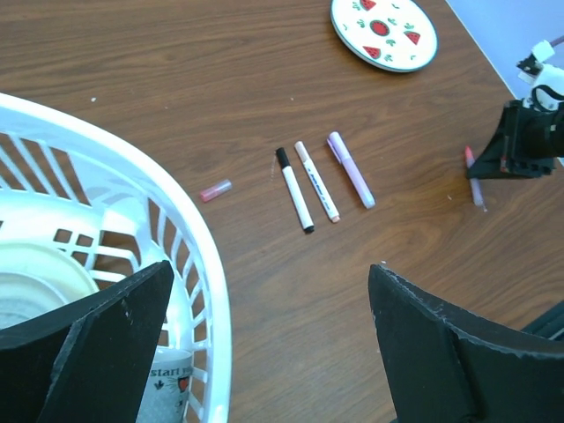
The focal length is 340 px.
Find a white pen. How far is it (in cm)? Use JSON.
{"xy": [315, 180], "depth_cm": 46.1}
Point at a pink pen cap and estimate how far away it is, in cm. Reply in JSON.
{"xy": [214, 191], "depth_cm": 41.8}
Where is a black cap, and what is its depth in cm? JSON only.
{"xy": [283, 159], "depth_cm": 46.2}
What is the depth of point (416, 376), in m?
0.094
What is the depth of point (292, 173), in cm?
45.6
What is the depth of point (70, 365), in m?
0.078
